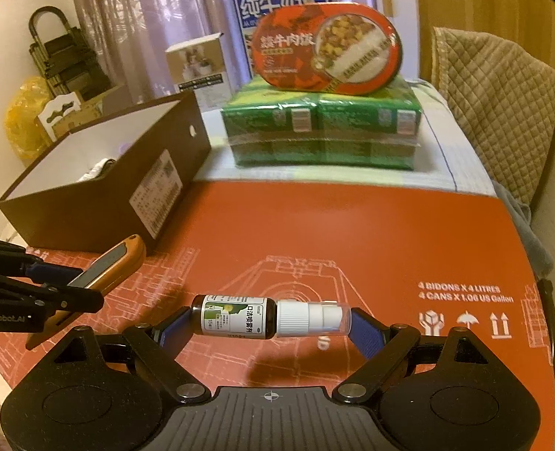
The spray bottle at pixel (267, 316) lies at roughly 12.6 centimeters from the camera.
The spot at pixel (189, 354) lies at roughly 21.0 centimeters from the camera.
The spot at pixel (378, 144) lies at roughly 32.8 centimeters from the camera.
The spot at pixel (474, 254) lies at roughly 23.5 centimeters from the camera.
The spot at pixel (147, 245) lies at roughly 29.9 centimeters from the camera.
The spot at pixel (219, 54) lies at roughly 53.0 centimeters from the camera.
